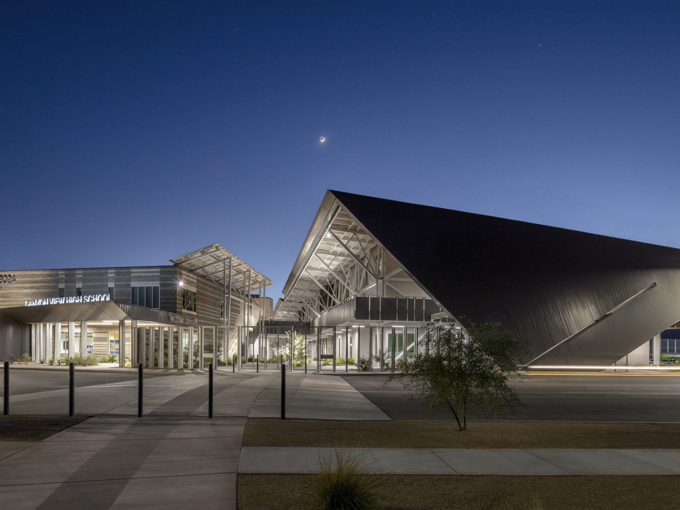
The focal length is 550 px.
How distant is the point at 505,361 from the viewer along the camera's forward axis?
39.1ft

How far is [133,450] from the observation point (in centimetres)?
814

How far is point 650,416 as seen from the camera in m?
14.1

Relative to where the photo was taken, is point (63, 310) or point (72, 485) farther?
point (63, 310)

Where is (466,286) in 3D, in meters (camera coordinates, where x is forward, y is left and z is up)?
(31.78, -7.36, -1.81)

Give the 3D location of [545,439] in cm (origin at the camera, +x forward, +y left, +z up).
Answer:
(988, -373, -336)

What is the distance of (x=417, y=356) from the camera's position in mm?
11975

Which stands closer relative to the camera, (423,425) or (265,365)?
(423,425)

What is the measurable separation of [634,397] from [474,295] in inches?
516

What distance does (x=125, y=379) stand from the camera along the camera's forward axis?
21.8m

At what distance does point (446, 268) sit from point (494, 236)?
15.3 feet

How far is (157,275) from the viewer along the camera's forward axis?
50141mm

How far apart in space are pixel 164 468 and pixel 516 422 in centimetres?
831

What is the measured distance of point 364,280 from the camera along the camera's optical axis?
4427 cm

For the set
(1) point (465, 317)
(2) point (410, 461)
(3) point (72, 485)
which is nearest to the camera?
(3) point (72, 485)

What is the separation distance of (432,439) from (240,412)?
462 cm

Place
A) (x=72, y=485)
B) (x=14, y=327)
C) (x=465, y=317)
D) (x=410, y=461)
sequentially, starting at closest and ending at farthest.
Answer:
(x=72, y=485), (x=410, y=461), (x=465, y=317), (x=14, y=327)

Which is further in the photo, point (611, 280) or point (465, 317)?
point (611, 280)

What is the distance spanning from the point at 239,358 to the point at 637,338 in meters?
25.3

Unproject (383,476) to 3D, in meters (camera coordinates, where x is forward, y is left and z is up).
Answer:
(6.81, -0.55, -2.74)

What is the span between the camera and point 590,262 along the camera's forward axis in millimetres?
35250

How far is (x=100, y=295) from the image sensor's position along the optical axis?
158ft

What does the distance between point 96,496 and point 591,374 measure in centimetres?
3255
